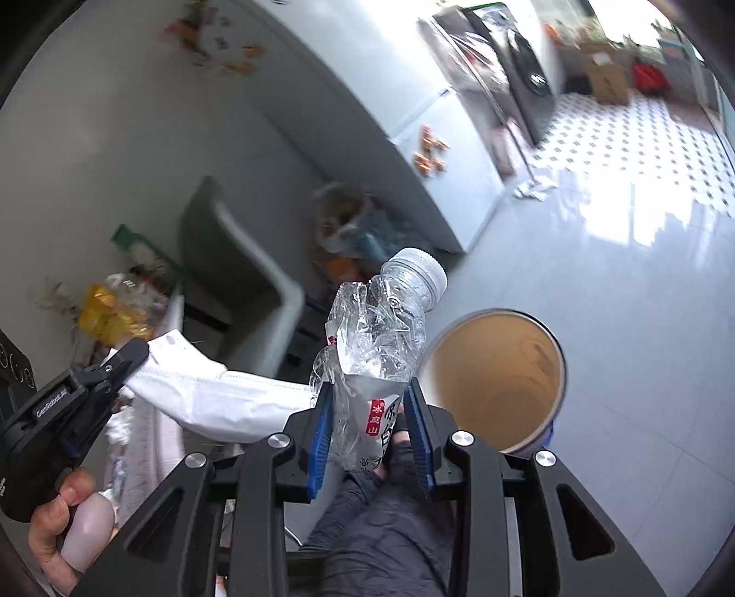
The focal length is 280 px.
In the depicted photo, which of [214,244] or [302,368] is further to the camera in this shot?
[302,368]

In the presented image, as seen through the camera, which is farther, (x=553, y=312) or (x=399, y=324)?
(x=553, y=312)

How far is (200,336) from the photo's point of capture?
1.157 meters

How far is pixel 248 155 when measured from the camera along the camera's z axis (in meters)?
0.980

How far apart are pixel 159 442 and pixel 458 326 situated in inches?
18.68

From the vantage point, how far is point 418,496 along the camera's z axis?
429 millimetres

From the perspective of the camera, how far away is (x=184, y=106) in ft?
2.406

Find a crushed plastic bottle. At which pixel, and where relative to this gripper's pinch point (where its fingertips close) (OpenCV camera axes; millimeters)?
(378, 340), offset (3, -27, -23)

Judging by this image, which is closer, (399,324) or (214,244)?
(399,324)

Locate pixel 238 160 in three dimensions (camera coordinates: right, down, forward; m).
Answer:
(-0.543, -0.652, 0.969)

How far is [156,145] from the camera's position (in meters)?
0.744

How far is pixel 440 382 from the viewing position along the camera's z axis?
490 mm

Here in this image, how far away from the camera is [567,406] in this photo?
58.2cm

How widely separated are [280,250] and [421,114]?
32.54 inches

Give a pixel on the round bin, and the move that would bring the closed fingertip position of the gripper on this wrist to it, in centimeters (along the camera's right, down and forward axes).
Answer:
(494,381), offset (28.0, 11.0, 44.1)

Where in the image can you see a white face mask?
(215,399)

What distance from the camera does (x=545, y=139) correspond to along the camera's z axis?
1.139 metres

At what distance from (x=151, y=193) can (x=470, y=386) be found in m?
1.300

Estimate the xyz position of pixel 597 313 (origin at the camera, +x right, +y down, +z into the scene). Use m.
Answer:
(0.689, -0.004, 0.639)

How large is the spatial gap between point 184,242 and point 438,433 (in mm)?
1205
